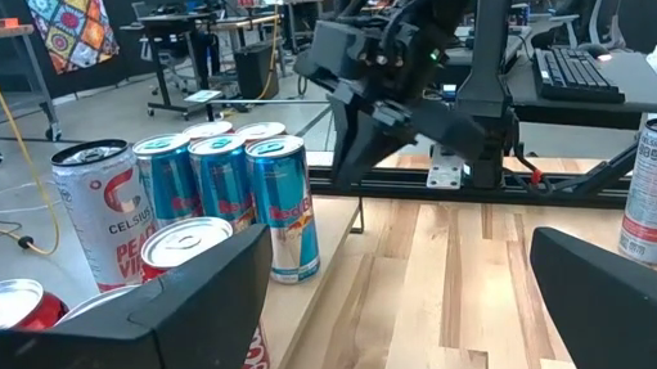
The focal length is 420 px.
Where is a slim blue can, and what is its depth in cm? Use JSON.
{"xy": [277, 156], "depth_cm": 35.8}
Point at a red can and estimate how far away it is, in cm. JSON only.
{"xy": [10, 304], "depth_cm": 21.3}
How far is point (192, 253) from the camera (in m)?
0.24
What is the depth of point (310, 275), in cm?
41.4
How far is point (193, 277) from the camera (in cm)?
7.4
